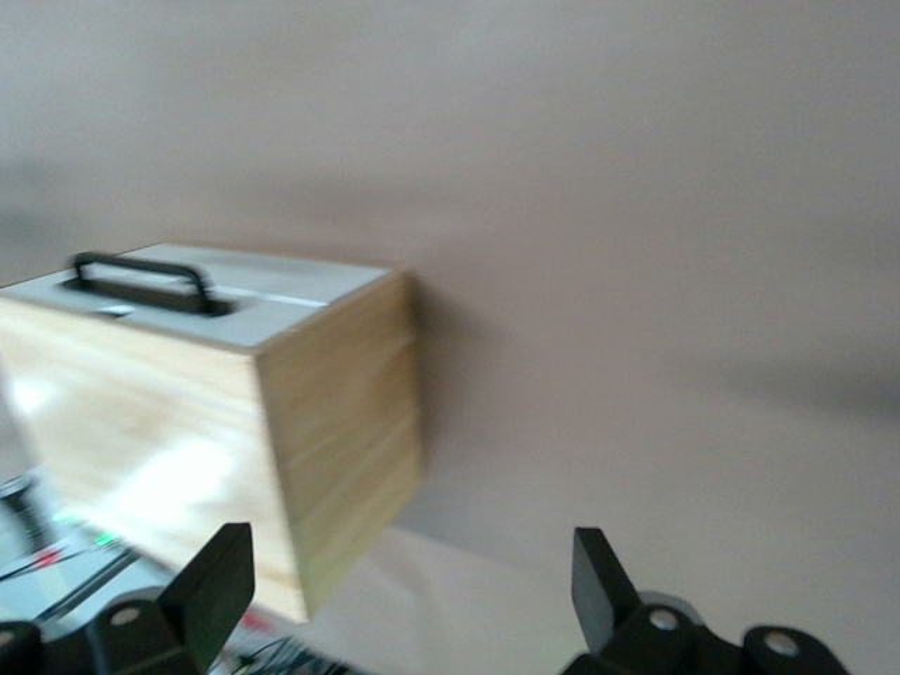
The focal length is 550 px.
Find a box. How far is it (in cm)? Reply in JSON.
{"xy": [336, 450], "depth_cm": 47.0}
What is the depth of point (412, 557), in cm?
70.2
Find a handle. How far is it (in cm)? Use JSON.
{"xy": [142, 286], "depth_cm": 48.6}
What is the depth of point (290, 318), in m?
0.42
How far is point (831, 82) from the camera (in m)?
0.33
